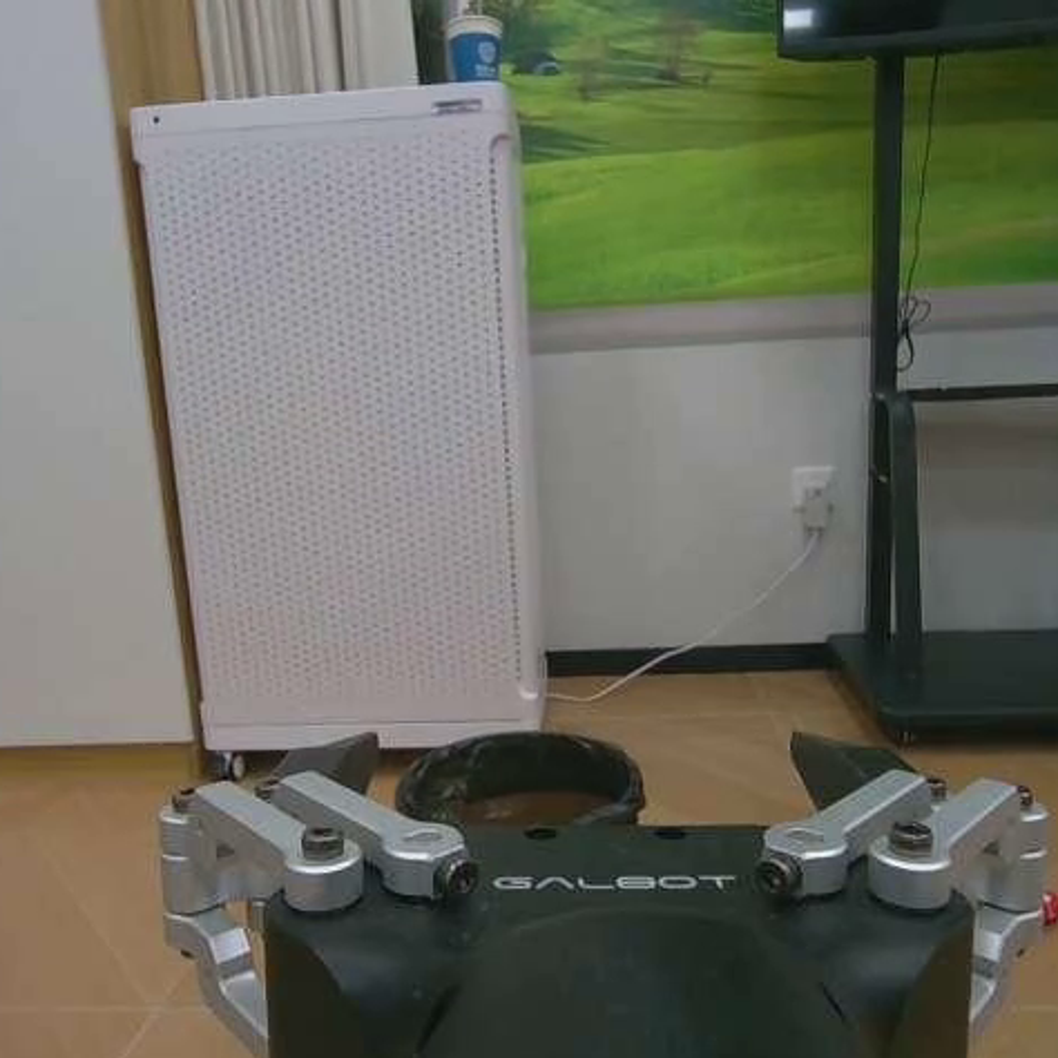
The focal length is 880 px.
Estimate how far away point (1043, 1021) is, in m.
0.853
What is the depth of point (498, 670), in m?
1.398
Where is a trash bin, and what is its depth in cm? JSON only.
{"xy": [505, 780], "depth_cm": 95.2}
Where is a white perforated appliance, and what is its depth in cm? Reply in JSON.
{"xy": [338, 239], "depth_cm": 128.0}
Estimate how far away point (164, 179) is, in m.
1.277
